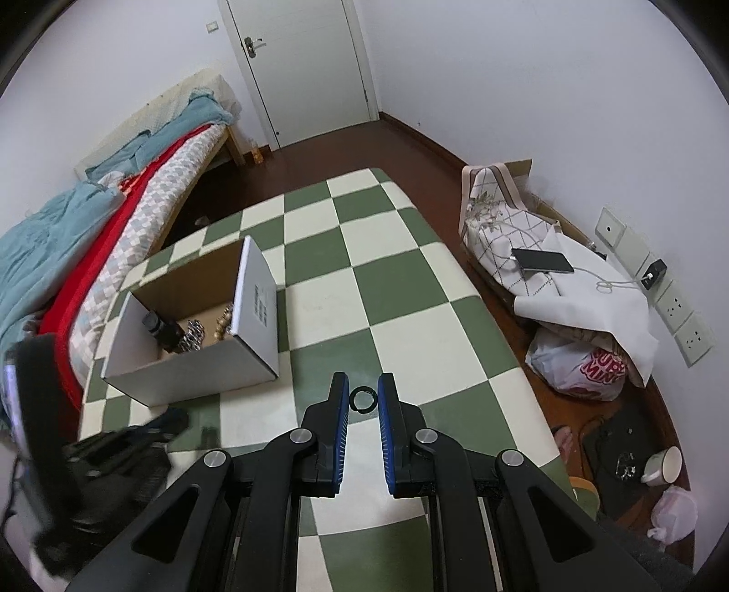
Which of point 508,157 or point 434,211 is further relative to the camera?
point 434,211

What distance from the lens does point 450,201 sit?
1.098 meters

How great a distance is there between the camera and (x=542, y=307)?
47.9cm

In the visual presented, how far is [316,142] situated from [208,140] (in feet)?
3.112

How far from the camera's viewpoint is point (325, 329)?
25.6 centimetres

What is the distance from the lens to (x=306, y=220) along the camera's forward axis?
0.375 metres

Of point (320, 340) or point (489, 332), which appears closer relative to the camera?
point (489, 332)

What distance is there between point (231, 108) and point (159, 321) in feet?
7.057

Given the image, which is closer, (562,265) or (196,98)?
(562,265)

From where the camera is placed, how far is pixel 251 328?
0.203 metres

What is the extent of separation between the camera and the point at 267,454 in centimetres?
6.4

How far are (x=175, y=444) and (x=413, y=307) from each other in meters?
0.268

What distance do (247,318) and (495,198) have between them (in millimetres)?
716

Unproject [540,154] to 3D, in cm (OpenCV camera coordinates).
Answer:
(54.6, -47.9, 64.0)

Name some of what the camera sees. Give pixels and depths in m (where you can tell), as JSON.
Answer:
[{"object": "black ring", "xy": [355, 408]}, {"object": "mug", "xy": [662, 464]}, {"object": "phone", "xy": [542, 261], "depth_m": 0.547}, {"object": "plastic bag", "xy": [578, 369], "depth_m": 0.459}, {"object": "closed door", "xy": [300, 63]}, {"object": "table", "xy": [409, 295], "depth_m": 0.261}]

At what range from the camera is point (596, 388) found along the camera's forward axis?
1.415ft

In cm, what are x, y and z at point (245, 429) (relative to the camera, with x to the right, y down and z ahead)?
(-9.9, 10.2, 20.9)

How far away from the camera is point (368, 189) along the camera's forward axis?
0.394 meters
